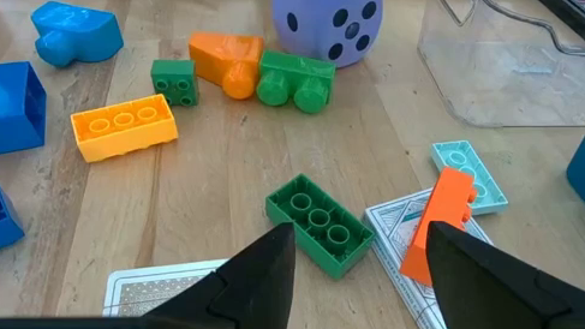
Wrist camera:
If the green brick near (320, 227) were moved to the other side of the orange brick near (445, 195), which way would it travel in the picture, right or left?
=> Right.
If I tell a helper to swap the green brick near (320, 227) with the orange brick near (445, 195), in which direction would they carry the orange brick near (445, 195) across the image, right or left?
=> Left.
